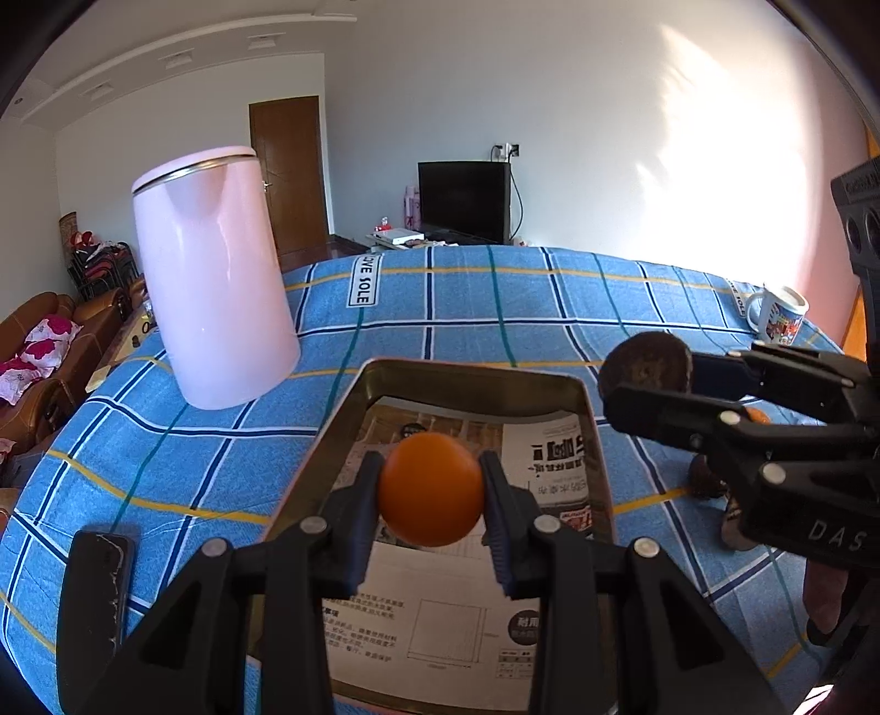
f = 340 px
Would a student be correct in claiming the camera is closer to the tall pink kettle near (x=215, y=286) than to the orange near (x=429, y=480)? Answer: No
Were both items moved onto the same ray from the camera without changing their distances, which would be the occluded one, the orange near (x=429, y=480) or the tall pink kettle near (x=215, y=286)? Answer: The tall pink kettle
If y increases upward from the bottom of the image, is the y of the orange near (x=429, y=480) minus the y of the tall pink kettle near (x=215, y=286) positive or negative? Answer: Negative
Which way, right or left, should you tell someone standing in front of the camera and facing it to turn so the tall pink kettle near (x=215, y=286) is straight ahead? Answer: Right
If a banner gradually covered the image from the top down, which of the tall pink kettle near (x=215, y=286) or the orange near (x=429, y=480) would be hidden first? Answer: The tall pink kettle
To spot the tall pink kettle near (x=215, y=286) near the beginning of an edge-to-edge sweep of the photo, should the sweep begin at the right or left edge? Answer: Left
